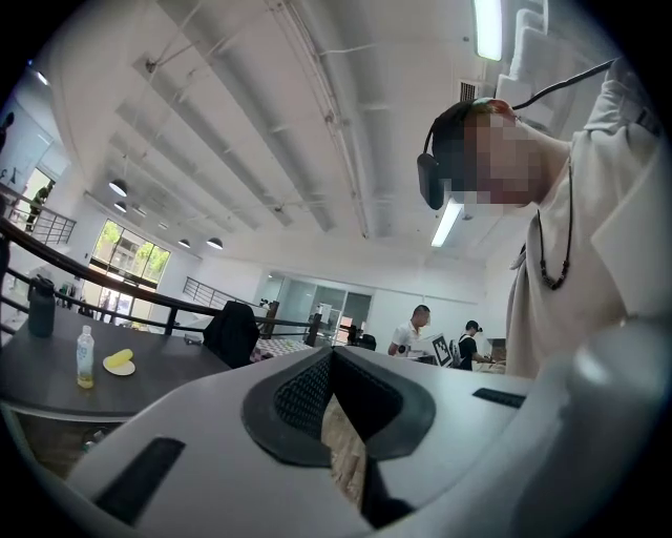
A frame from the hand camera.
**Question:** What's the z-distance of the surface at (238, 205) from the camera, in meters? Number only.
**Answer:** 4.138

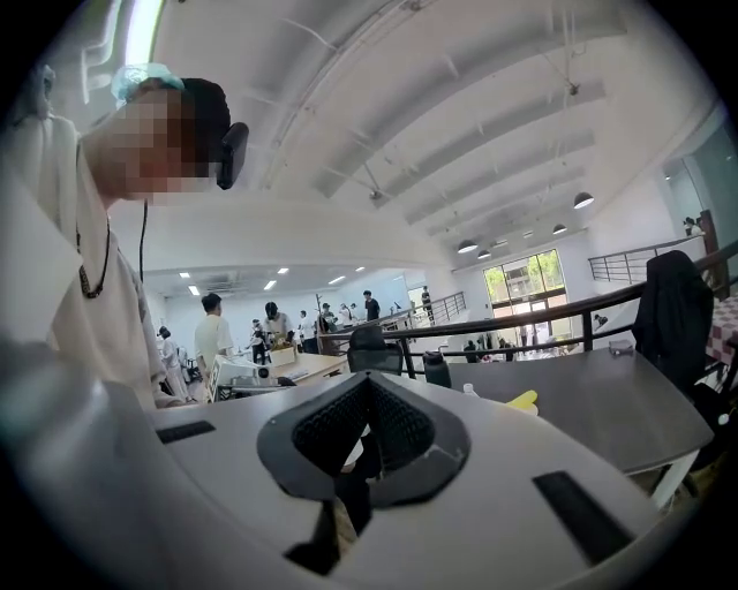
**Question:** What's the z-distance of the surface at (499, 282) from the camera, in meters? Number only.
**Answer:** 5.906

